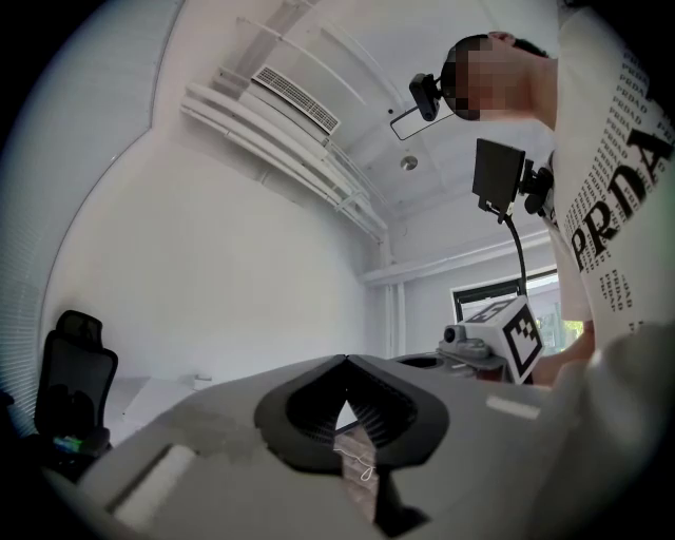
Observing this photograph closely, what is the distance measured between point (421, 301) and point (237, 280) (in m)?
2.189

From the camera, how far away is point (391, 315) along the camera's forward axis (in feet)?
7.035

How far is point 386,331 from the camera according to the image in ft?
6.895

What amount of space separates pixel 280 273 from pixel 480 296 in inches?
96.69

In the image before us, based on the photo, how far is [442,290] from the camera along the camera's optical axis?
1.914 meters

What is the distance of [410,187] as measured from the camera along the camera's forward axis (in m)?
2.230

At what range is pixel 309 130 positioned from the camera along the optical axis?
1283mm

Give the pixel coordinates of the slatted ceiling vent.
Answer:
(296, 92)

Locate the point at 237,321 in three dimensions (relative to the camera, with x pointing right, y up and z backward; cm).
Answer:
(-84.2, -41.5, -115.8)

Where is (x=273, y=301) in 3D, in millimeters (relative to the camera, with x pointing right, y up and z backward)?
(-621, -283, -1426)

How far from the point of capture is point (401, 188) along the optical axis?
2.282 m

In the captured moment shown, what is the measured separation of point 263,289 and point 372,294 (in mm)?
1729

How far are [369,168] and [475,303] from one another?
93.55 inches

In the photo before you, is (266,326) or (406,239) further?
(406,239)

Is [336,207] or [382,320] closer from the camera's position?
[336,207]

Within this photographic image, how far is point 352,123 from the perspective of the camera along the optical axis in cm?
153.5

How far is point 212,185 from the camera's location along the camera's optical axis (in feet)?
3.901

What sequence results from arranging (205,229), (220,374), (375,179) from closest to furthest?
(220,374)
(205,229)
(375,179)
